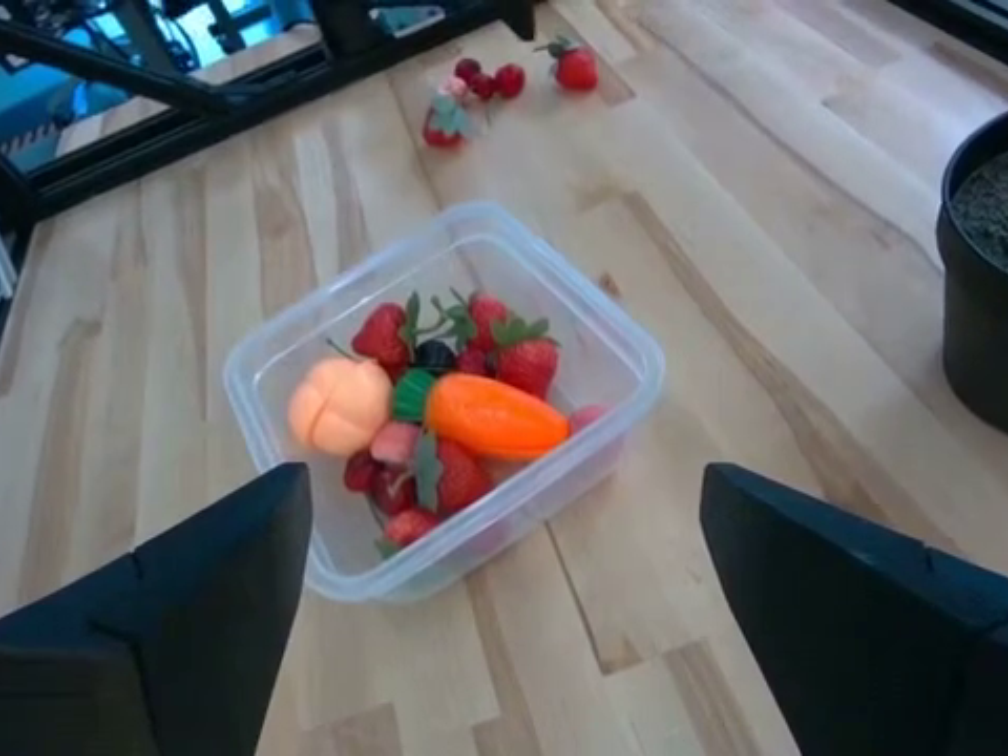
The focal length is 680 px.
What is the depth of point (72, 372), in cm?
49.6
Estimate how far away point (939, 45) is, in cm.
43.9
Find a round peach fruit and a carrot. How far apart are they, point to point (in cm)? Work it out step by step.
Round peach fruit: at (341, 397), depth ≈ 34.2 cm
Carrot: at (479, 412), depth ≈ 32.0 cm
Offset in the image plane ≈ 6.9 cm
Depth offset = 34.2 − 32.0 = 2.2 cm
Distance = √(offset in the image plane² + depth offset²) = √(6.9² + 2.2²) = 7.2 cm
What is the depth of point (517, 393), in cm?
32.7
